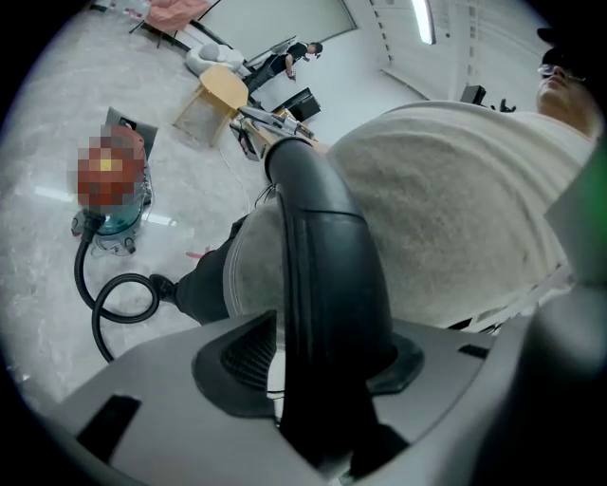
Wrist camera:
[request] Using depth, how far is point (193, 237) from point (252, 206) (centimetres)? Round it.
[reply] 69
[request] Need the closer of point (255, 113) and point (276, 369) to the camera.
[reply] point (255, 113)
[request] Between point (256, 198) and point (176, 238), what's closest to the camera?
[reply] point (176, 238)
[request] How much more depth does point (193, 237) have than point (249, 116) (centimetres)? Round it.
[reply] 54
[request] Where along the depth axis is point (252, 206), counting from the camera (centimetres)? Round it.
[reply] 136
